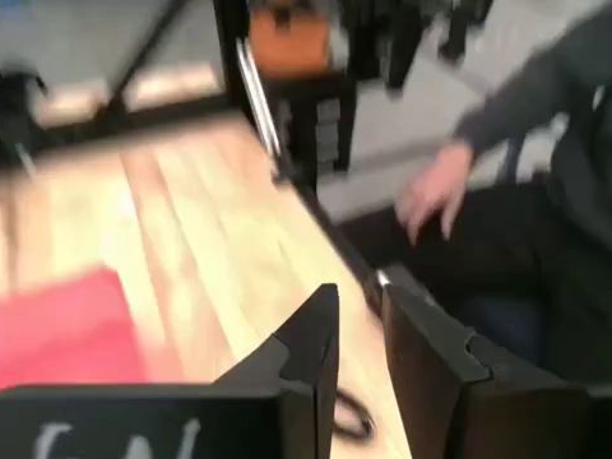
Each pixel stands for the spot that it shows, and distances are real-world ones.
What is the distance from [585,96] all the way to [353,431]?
61.0 centimetres

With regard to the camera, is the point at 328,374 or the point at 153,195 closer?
the point at 328,374

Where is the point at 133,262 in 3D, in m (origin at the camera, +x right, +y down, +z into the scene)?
(-0.194, 0.037, 0.473)

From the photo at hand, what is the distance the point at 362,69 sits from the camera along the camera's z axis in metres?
0.74

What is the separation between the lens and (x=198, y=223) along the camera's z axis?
0.52 m

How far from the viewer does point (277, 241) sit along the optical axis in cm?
49.7

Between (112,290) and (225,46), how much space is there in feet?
1.36

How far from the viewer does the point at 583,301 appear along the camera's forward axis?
622 millimetres

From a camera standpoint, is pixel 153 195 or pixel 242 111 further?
pixel 242 111

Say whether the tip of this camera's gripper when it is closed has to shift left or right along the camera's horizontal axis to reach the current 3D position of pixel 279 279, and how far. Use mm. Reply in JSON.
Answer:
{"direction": "left", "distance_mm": 43}

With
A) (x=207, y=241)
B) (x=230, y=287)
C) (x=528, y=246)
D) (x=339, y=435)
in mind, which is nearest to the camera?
(x=339, y=435)

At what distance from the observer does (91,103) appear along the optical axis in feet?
2.25

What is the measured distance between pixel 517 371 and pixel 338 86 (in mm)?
738

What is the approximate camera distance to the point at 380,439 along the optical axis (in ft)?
1.10

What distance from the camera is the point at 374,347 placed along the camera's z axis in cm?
39.7

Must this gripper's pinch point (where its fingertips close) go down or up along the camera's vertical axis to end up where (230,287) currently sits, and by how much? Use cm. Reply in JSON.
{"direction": "down", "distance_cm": 4.2}

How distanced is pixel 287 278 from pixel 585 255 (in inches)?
20.07

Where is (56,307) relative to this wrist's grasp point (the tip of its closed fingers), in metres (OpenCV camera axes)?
(-0.238, 0.050, 0.269)

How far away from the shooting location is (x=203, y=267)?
46.9cm

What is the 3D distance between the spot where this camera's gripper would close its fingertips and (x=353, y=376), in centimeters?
29.2

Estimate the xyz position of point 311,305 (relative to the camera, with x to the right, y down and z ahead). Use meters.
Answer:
(0.001, 0.017, 0.090)

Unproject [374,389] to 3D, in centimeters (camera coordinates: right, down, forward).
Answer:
(6.1, 14.4, 36.7)

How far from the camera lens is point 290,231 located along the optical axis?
509mm

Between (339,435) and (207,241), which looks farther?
(207,241)

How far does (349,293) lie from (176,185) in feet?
0.94

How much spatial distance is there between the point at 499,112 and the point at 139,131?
22.50 inches

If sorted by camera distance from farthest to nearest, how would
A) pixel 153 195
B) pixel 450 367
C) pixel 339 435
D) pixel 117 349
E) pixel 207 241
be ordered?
pixel 153 195, pixel 207 241, pixel 117 349, pixel 339 435, pixel 450 367
